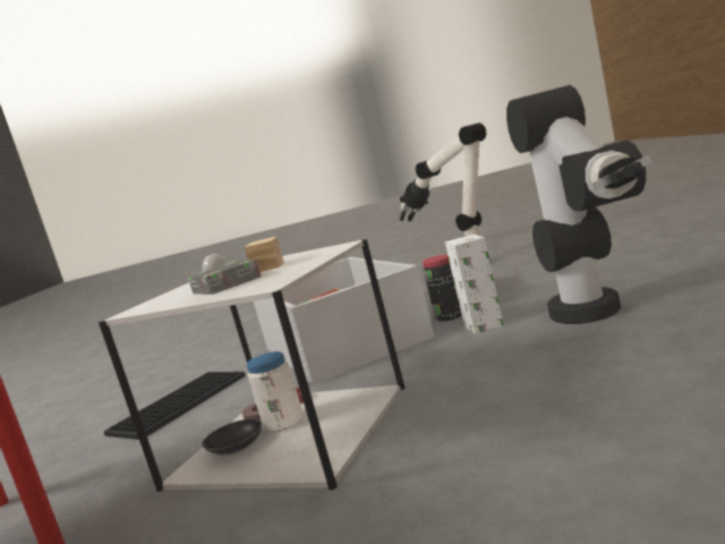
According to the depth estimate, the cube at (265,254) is 98.3 cm from the camera.
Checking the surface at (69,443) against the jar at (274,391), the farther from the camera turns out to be the surface at (69,443).
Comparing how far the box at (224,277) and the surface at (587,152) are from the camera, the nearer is the box at (224,277).
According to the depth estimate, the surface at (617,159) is 102.3 cm from the camera.
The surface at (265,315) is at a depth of 150.0 cm.
